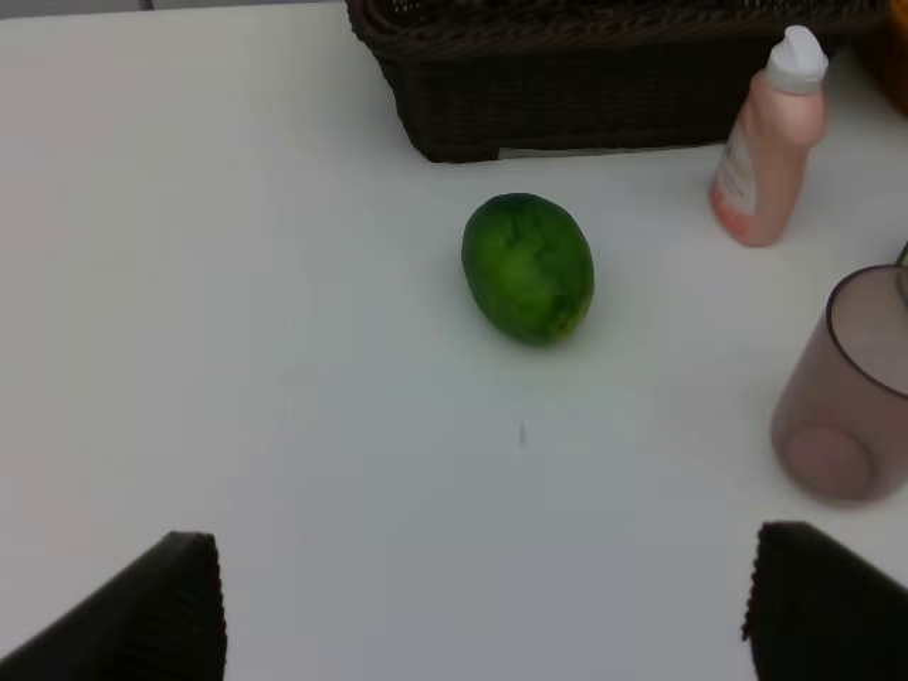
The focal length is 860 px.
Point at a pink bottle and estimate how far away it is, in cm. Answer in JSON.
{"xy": [766, 158], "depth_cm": 44.6}
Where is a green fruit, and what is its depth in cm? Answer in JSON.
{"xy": [528, 268], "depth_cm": 42.0}
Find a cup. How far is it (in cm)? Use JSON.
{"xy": [851, 399], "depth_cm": 33.7}
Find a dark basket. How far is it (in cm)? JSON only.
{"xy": [596, 100], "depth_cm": 49.6}
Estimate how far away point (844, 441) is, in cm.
35.8
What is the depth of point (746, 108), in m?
0.448
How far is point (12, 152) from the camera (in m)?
0.539
